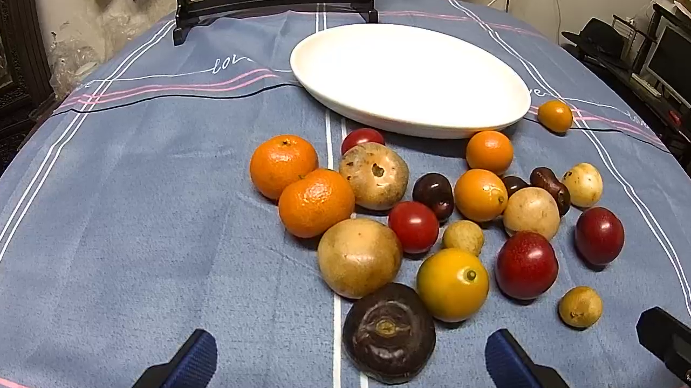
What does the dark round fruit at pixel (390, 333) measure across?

Somewhere near 42 mm.

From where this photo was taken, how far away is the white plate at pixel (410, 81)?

Roughly 333 mm.

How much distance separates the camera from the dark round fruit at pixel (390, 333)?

Around 147 mm.

